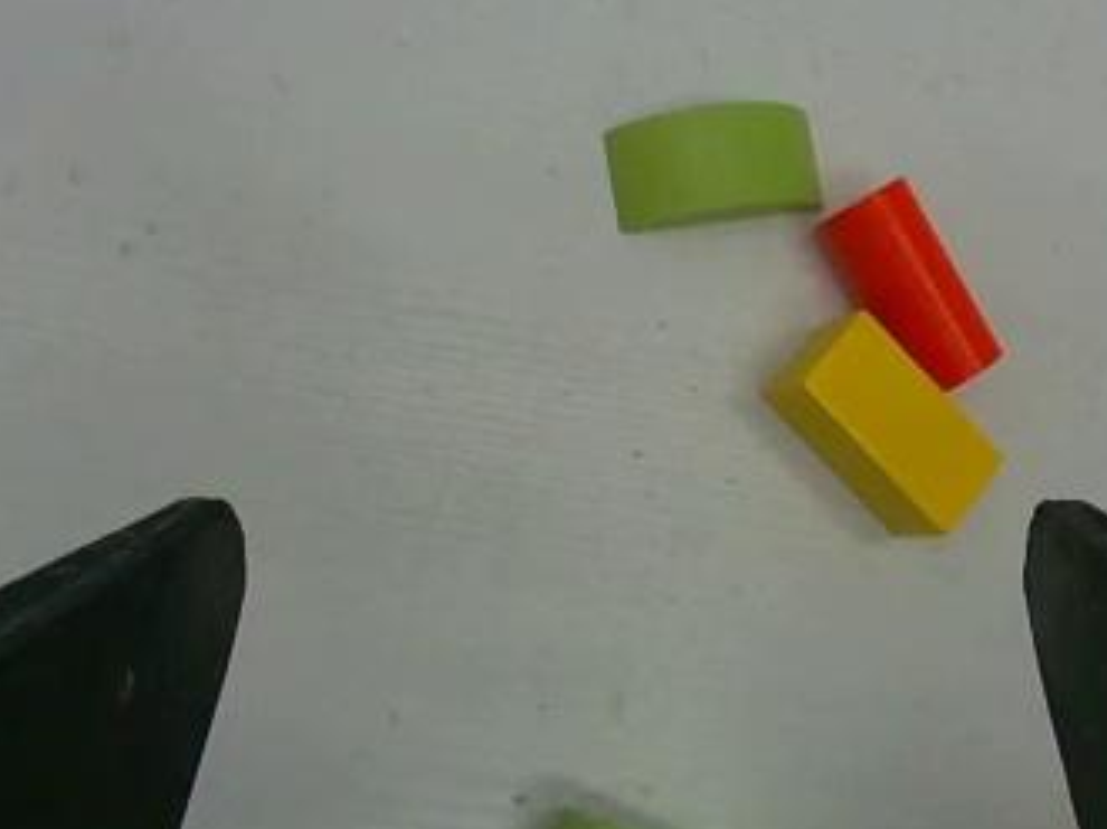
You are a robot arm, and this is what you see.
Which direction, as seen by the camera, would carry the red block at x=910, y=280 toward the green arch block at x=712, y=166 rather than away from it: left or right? Left.
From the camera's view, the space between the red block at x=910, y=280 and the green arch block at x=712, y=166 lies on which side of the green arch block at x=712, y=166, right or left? Right.
